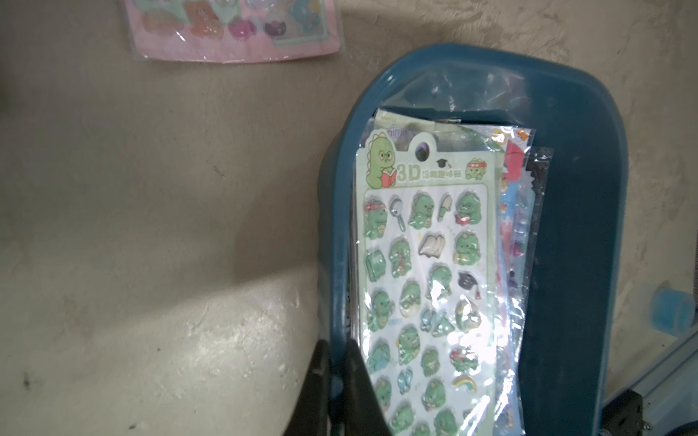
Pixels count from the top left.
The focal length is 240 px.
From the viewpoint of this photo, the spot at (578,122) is 14 centimetres away.
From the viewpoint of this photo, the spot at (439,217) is 13 centimetres away.
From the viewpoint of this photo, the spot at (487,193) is 14 centimetres away.
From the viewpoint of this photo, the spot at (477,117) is 15 centimetres away.
